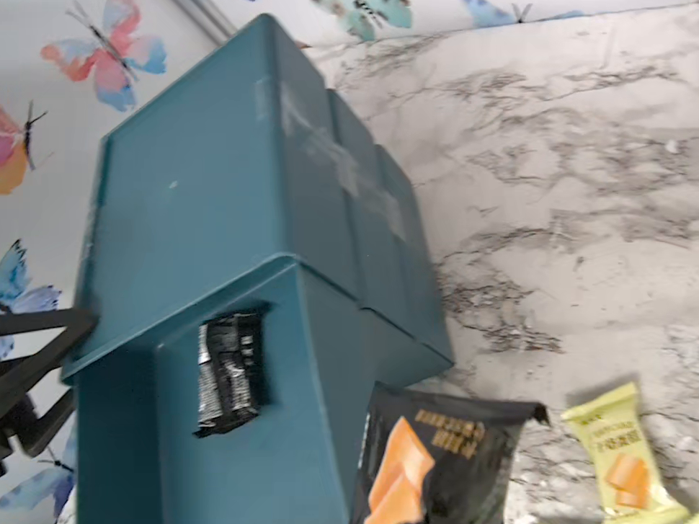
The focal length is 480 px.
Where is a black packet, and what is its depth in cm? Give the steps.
Position in the image: (230, 334)
Opposite edges: (199, 373), (264, 376)
Size in the image = √((264 − 199)² + (376 − 373)²) = 65 px
True size ≈ 4.2 cm
Distance = focal length × true size / size in the image = 480 × 4.2 / 65 = 31.0 cm
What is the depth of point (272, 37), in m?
0.339
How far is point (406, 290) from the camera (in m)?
0.381
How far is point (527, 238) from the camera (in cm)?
44.1
